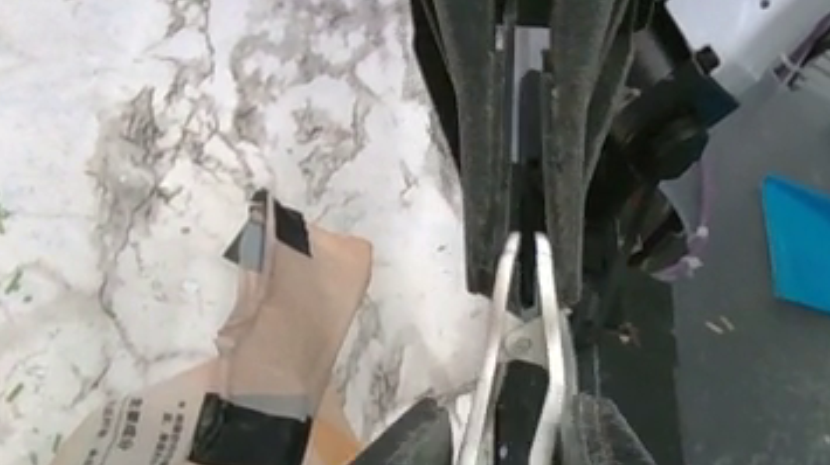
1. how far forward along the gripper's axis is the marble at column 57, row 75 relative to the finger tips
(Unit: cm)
About 29.3 centimeters
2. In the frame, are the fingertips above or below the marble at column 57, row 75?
Below
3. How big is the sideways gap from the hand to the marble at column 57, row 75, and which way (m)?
Left 0.233 meters
